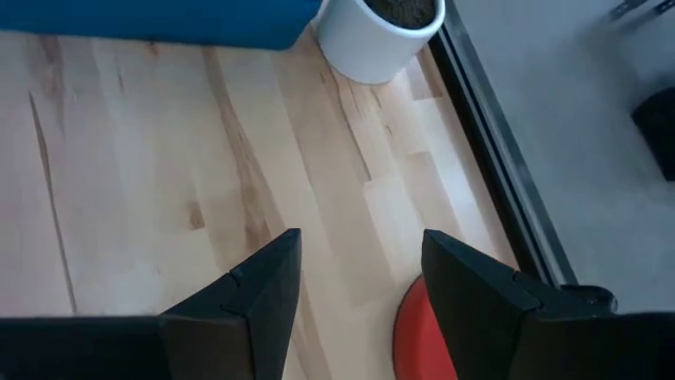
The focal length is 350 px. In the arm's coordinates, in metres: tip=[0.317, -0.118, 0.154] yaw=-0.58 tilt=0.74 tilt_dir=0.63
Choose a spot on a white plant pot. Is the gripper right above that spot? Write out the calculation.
White plant pot: pixel (369, 48)
Going straight down, the gripper lands at: (282, 282)
Error right in the picture ≈ 0.056 m
Error up in the picture ≈ 0.188 m
Picture right, in the arm's axes = (cos(yaw), sin(yaw)) = (cos(-0.58), sin(-0.58)) = (0.836, -0.548)
Picture up, in the arm's axes = (-sin(yaw), cos(yaw)) = (0.548, 0.836)
Move = error right * picture right + error up * picture up = 0.056 * (0.836, -0.548) + 0.188 * (0.548, 0.836) = (0.150, 0.126) m
New position = tip + move = (0.317, -0.118) + (0.150, 0.126) = (0.467, 0.008) m
Length of the move = sqrt(0.150^2 + 0.126^2) = 0.196 m
Lined up (within 0.02 m)? 0.196 >= 0.02, so no
